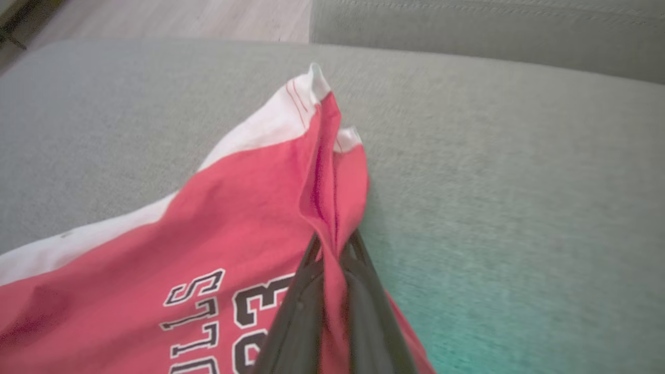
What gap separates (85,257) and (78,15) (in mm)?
1852

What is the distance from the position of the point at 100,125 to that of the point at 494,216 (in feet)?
0.96

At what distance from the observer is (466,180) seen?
0.427 feet

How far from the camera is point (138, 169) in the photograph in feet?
0.57

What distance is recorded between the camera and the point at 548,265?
0.11m

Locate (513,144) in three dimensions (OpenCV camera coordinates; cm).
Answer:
(9.7, -3.4, 13.6)

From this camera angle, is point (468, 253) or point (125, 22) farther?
point (125, 22)

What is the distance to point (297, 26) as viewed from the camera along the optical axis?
81.5 centimetres

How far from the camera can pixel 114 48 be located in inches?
10.78

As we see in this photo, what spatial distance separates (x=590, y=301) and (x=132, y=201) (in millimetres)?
248

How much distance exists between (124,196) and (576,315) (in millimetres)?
252

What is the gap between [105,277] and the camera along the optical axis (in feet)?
0.39

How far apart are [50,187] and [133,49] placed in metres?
0.17

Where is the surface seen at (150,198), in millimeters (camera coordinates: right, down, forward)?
(-117, -6, 162)

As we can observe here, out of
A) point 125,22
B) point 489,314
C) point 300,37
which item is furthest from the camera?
point 125,22

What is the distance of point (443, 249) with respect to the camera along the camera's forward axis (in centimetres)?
11.7

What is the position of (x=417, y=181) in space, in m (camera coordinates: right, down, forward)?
(0.044, -0.014, 0.134)

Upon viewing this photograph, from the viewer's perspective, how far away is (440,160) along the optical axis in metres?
0.14

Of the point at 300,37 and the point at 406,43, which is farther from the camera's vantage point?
the point at 300,37

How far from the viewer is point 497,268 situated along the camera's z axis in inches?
4.34

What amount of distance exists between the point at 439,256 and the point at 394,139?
0.232ft

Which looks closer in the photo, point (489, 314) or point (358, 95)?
point (489, 314)

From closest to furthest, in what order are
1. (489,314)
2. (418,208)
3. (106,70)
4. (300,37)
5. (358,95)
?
(489,314), (418,208), (358,95), (106,70), (300,37)
